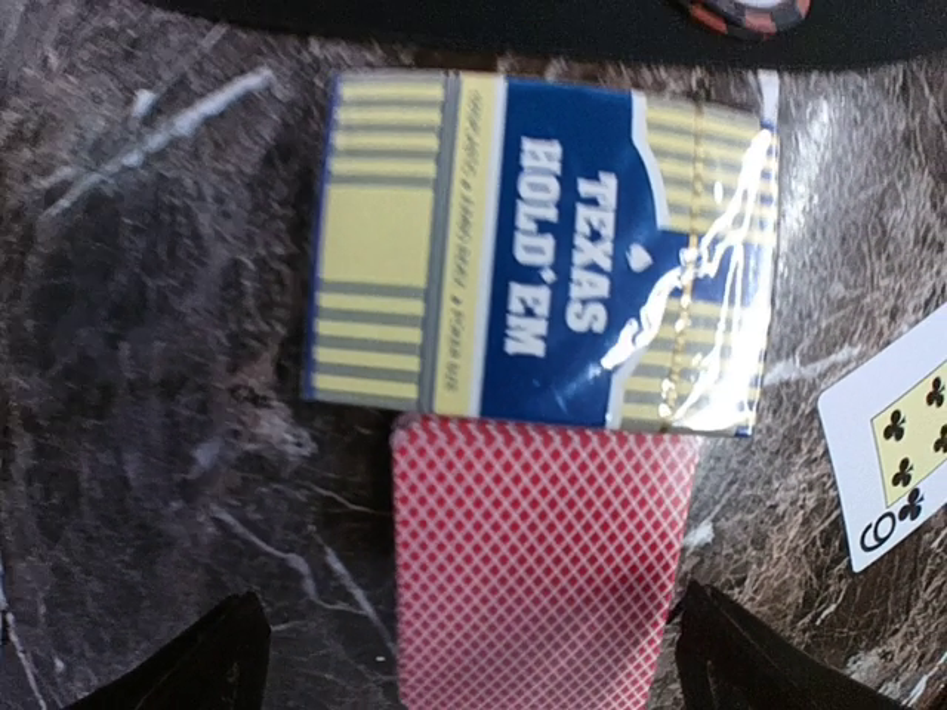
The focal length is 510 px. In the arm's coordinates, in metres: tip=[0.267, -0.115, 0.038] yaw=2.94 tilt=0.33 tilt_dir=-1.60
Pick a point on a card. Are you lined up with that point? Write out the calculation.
Card: at (882, 414)
Spot straight below the gripper: (476, 589)
Offset right in the image ≈ 0.112 m
Offset up in the image ≈ 0.034 m
Image right, in the arm's axes = (cos(yaw), sin(yaw)) = (cos(2.94), sin(2.94)) = (-0.980, 0.200)
Image up, in the arm's axes = (-sin(yaw), cos(yaw)) = (-0.200, -0.980)
Move = offset right * image right + offset up * image up = 0.112 * (-0.980, 0.200) + 0.034 * (-0.200, -0.980) = (-0.117, -0.011) m
New position = tip + move = (0.267, -0.115) + (-0.117, -0.011) = (0.150, -0.126) m
Distance to move = sqrt((-0.117)^2 + (-0.011)^2) = 0.118 m
Lined up (within 0.02 m)? 0.118 >= 0.02, so no
